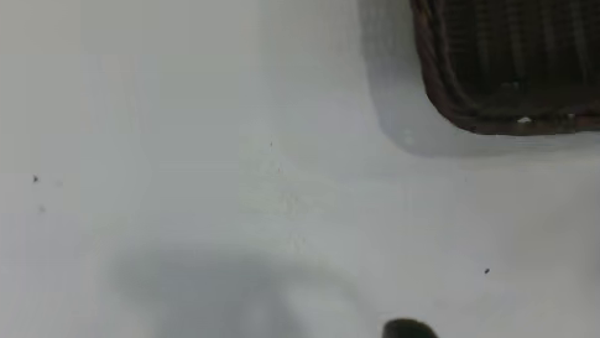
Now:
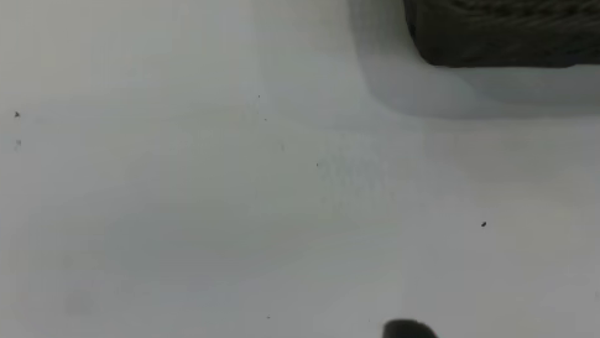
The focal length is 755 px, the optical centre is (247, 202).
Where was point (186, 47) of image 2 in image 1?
[193, 90]
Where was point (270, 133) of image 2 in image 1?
[282, 185]
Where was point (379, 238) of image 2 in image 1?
[388, 292]
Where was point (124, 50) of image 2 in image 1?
[130, 97]
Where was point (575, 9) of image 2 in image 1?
[595, 112]
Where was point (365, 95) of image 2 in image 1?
[377, 136]
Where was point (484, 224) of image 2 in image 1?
[488, 272]
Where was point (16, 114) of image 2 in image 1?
[32, 180]
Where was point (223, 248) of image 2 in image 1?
[242, 311]
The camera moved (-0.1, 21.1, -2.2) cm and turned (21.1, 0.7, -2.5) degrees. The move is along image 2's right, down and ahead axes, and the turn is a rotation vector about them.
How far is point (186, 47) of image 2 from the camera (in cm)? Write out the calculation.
Same point in image 1: (193, 90)
Lens distortion: small
With the camera's turn undone = (193, 90) rotated by (-21.1, -0.7, 2.5) degrees = (182, 369)
Parallax in y = 369 − 47 = 322 px
Pixels from centre = 369 − 202 = 167 px
Depth = (focal length × move down − pixels from centre × move ahead) ÷ parallax = (755 × 21.1 − 167 × (-2.2)) ÷ 322 = (15930.5 − (-367.4)) ÷ 322 = 16297.9 ÷ 322 = 50.6 cm
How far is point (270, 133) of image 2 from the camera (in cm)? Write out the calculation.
Same point in image 1: (282, 185)
Lens distortion: small
With the camera's turn undone = (282, 185) rotated by (-21.1, -0.7, 2.5) degrees = (269, 475)
Parallax in y = 475 − 133 = 342 px
Pixels from centre = 475 − 202 = 273 px
Depth = (focal length × move down − pixels from centre × move ahead) ÷ parallax = (755 × 21.1 − 273 × (-2.2)) ÷ 342 = (15930.5 − (-600.6)) ÷ 342 = 16531.1 ÷ 342 = 48.3 cm
